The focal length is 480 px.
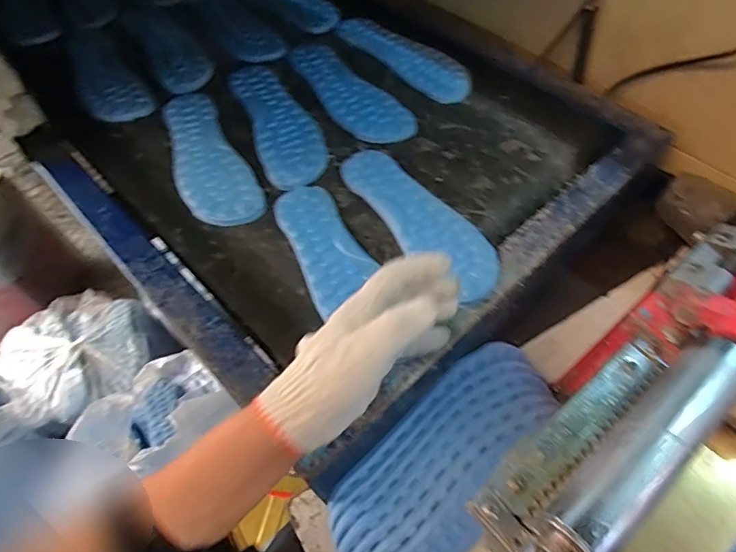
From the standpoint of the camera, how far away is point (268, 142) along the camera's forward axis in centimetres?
62.9

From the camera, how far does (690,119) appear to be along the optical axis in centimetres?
55.9

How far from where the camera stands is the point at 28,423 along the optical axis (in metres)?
1.00

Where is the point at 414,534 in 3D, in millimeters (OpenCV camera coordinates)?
(42, 225, 408)

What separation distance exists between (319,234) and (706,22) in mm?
497

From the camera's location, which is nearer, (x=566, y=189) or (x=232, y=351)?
(x=232, y=351)

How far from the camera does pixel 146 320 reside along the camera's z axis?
3.626 feet

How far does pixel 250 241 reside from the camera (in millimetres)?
547

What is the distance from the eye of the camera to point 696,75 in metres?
0.54

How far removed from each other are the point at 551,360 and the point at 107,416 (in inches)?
26.86

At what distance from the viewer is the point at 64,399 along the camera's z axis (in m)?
1.00

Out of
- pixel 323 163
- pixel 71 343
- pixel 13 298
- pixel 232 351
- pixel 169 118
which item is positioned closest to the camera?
pixel 232 351

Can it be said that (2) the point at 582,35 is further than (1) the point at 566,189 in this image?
Yes

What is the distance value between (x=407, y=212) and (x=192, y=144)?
29.5 centimetres

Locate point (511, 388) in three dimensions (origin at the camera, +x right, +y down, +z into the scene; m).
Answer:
(0.143, 0.111, 0.458)

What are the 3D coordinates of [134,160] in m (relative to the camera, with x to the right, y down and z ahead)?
(-0.289, -0.143, 0.656)

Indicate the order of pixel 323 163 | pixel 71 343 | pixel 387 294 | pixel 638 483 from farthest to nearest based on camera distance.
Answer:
pixel 71 343
pixel 323 163
pixel 387 294
pixel 638 483

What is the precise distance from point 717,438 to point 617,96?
0.49 m

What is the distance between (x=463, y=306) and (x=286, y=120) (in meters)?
0.36

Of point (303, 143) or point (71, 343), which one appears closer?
point (303, 143)

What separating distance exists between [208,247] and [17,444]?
75.1 centimetres

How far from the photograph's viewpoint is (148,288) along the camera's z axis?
0.52 metres

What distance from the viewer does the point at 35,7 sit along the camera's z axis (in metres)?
0.78
